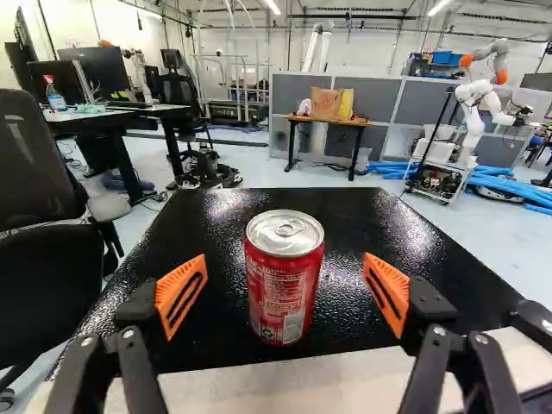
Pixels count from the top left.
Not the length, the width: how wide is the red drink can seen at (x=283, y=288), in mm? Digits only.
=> 54
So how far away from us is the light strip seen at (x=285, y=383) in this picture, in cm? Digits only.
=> 15.0
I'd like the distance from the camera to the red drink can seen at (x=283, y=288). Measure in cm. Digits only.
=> 14.3
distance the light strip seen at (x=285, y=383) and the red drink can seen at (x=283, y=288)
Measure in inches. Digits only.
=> 2.9
